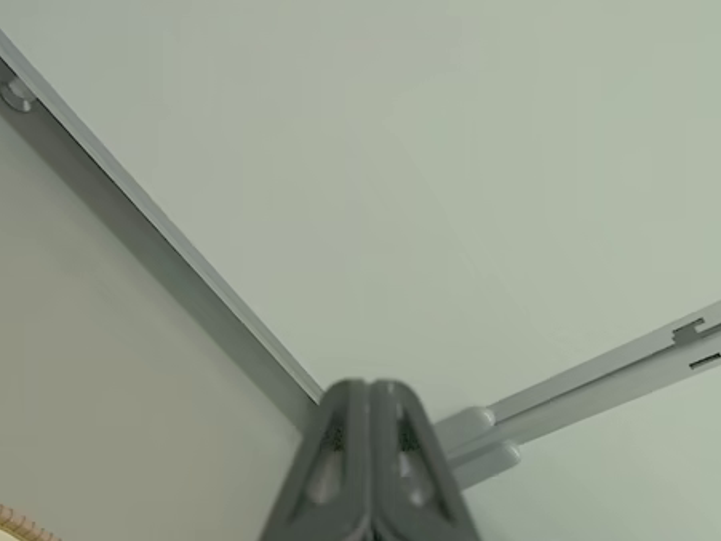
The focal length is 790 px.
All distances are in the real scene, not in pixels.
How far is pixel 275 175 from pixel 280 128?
49mm

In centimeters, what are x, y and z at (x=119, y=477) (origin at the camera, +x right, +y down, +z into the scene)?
(-22.5, 19.3, 71.3)

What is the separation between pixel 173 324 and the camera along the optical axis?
2.936ft

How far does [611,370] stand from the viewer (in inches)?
35.57

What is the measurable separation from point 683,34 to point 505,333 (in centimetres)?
34.7

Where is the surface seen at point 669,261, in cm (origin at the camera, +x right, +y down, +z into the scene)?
(32.0, -0.8, 82.4)

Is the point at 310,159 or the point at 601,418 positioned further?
the point at 601,418

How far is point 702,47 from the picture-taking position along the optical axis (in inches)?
28.23

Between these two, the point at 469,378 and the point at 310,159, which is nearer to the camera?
the point at 310,159

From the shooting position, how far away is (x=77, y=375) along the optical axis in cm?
73.4

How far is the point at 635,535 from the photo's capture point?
1024 millimetres

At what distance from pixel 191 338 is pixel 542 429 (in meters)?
0.438

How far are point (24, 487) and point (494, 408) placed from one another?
0.543 metres

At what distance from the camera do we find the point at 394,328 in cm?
89.6

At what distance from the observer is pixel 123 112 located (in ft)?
2.609

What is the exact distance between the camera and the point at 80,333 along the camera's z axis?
0.764m

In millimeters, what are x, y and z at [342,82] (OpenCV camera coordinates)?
(-16, -174, 761)

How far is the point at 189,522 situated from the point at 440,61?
0.503m

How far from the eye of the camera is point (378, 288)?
87.1 centimetres

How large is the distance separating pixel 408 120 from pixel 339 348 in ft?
0.924
